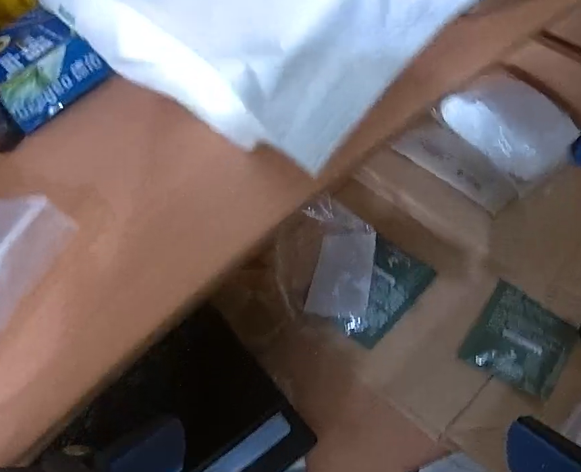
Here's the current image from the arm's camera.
[INFO] nearer to lens (the point at column 520, row 248 / the point at column 407, row 200): the point at column 520, row 248
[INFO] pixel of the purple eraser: not in view
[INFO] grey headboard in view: false
[INFO] camera depth of the point at column 472, row 186: 381 mm
[INFO] line length the open drawer at column 550, row 258 to the point at column 73, row 197: 310 mm
[INFO] black box (x, y): column 218, row 400
